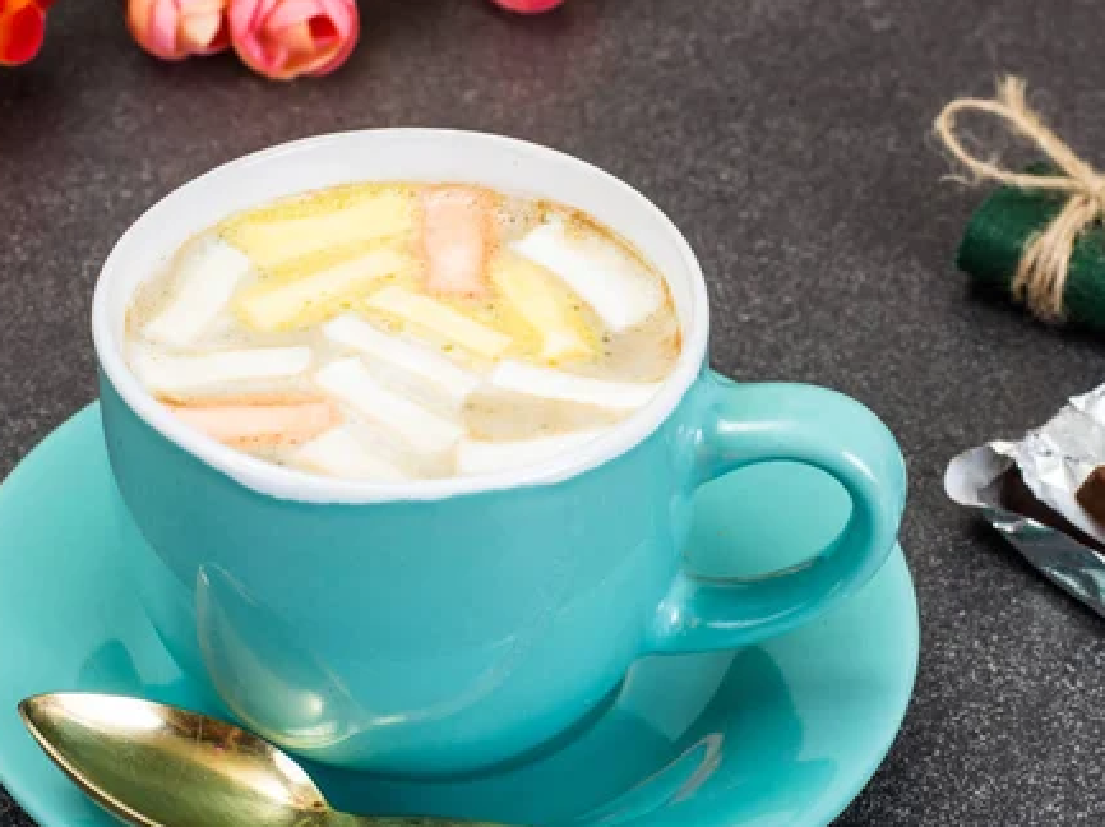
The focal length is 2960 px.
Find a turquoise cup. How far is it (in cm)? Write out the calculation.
Location: (460, 557)
Edges: (123, 511), (897, 519)
Apparent size = √((897 − 123)² + (519 − 511)²) = 774 px
Actual size ≈ 10.9 cm
Distance from the camera = focal length × actual size ÷ apparent size = 2960 × 10.9 ÷ 774 = 41.7 cm
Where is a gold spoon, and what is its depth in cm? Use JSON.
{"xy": [294, 823], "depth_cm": 41.7}
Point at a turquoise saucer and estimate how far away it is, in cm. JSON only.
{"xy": [600, 777], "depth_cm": 44.3}
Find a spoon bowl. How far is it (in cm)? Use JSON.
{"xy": [185, 777], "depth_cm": 42.1}
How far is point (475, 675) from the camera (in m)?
0.417
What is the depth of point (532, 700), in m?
0.426
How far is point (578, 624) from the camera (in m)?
0.420
